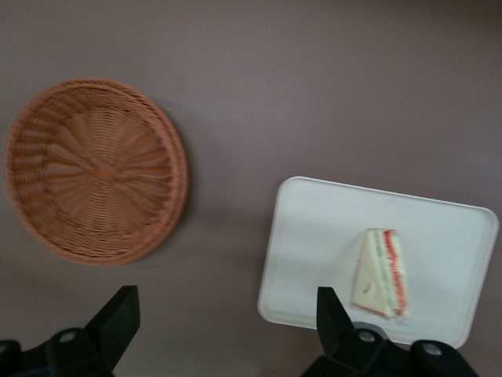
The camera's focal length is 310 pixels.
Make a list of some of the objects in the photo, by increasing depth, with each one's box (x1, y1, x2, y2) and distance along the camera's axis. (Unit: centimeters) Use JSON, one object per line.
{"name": "brown wicker basket", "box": [5, 79, 188, 265], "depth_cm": 51.1}
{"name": "white plastic tray", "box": [258, 177, 498, 348], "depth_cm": 52.6}

